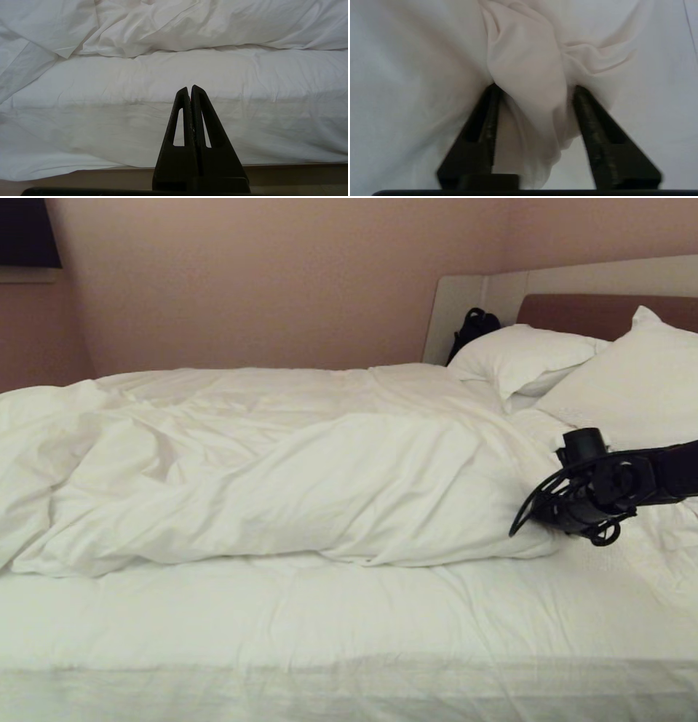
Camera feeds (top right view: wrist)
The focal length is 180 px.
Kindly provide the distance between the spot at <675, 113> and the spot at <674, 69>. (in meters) ~0.037 meters
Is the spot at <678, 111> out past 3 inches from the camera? Yes
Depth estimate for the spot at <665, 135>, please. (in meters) ~0.145 meters
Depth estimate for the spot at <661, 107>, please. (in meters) ~0.143 meters
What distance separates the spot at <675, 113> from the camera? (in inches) ~5.6 inches
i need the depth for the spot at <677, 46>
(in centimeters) ~13.7 centimeters
